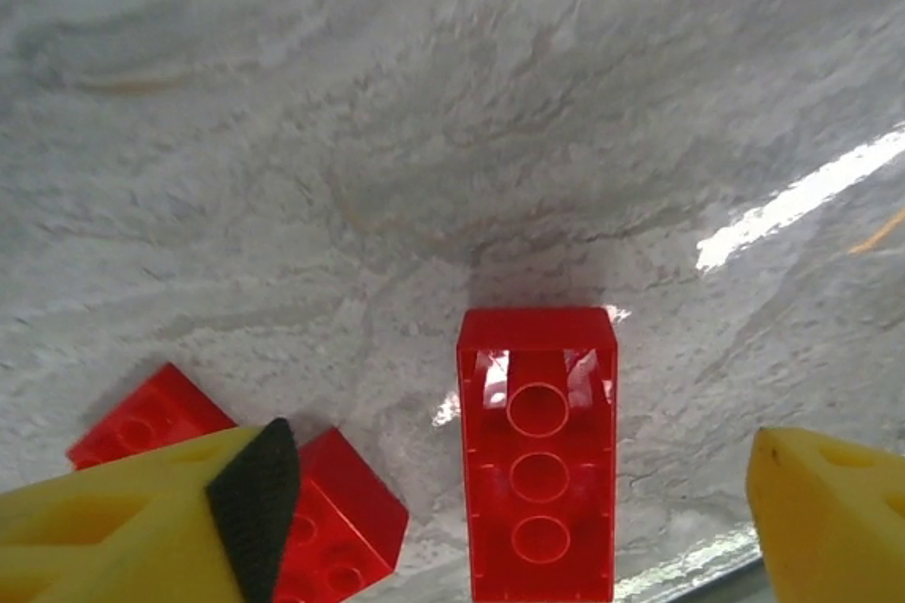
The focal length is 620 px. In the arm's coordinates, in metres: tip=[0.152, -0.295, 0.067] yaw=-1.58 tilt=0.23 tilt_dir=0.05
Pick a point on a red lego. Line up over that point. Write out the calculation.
Red lego: pixel (537, 368)
Where the gripper would land: (519, 373)
Gap right in the picture ≈ 0.003 m
Gap up in the picture ≈ 0.001 m
Picture right, in the arm's axes = (cos(yaw), sin(yaw)) = (cos(-1.58), sin(-1.58)) = (-0.009, -1.000)
Picture up, in the arm's axes = (-sin(yaw), cos(yaw)) = (1.000, -0.009)
Move = gap right · picture right + gap up · picture up = 0.003 · (-0.009, -1.000) + 0.001 · (1.000, -0.009) = (0.001, -0.003) m
Goal = tip + move = (0.152, -0.295) + (0.001, -0.003) = (0.153, -0.298) m
Distance to move = √(0.001² + (-0.003)²) = 0.003 m
Lined up before moving (within 0.02 m)? 0.003 < 0.02, so yes
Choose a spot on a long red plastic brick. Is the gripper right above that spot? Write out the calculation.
Long red plastic brick: pixel (165, 412)
Where the gripper would land: (519, 373)
Gap right in the picture ≈ -0.083 m
Gap up in the picture ≈ -0.018 m
Picture right, in the arm's axes = (cos(yaw), sin(yaw)) = (cos(-1.58), sin(-1.58)) = (-0.009, -1.000)
Picture up, in the arm's axes = (-sin(yaw), cos(yaw)) = (1.000, -0.009)
Move = gap right · picture right + gap up · picture up = -0.083 · (-0.009, -1.000) + (-0.018) · (1.000, -0.009) = (-0.017, 0.083) m
Goal = tip + move = (0.152, -0.295) + (-0.017, 0.083) = (0.135, -0.212) m
Distance to move = √((-0.017)² + 0.083²) = 0.085 m
Lined up (within 0.02 m)? 0.085 ≥ 0.02, so no
